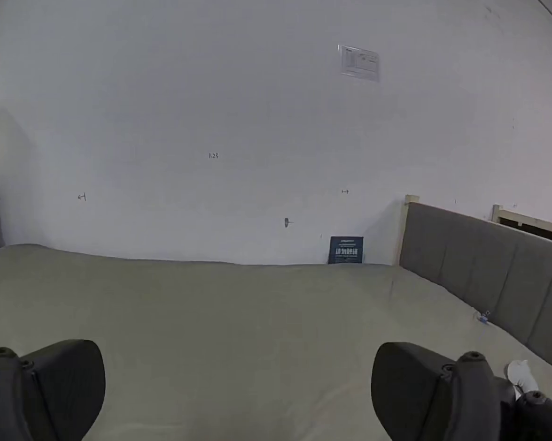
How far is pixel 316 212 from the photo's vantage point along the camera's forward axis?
122.3 cm

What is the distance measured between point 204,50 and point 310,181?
771 mm

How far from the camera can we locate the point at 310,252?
124.9 centimetres

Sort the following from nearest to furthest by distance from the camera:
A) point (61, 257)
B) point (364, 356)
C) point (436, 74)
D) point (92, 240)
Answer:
point (364, 356), point (61, 257), point (92, 240), point (436, 74)

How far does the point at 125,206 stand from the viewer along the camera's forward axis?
107.4 centimetres

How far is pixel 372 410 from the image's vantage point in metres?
0.40

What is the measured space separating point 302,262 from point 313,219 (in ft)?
0.68

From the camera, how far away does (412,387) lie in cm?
7.2

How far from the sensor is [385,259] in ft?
4.34

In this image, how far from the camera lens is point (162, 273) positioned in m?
0.94

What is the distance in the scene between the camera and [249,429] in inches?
13.87

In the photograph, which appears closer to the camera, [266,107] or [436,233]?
[436,233]

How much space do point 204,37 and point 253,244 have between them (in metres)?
0.98

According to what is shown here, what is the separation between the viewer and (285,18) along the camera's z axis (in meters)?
1.04

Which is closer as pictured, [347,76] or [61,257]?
[61,257]

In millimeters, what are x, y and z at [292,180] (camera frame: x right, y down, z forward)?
(75, -178, 1181)

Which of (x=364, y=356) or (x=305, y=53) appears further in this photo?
(x=305, y=53)

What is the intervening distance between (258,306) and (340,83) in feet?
3.39

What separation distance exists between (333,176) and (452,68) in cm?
105.4

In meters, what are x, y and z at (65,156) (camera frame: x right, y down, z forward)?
(-0.996, -0.309, 0.982)

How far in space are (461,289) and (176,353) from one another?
3.000ft

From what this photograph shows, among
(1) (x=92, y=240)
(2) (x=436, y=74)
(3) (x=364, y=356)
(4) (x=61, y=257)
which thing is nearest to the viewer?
(3) (x=364, y=356)

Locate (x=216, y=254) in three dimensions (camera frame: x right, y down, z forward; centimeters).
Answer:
(-26.5, 15.7, 117.6)
